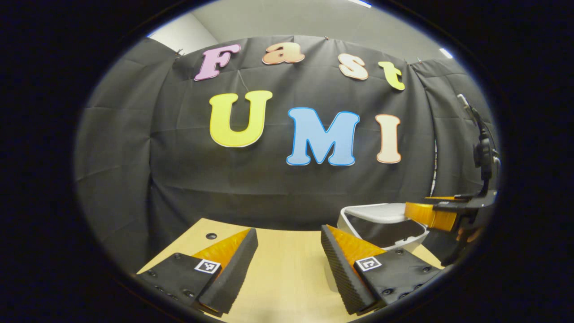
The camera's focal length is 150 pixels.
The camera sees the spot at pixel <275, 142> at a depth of 64.5cm.
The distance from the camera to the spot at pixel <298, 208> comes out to 67.7cm.
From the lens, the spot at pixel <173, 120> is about 61.9cm away.
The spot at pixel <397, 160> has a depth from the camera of 62.8cm.
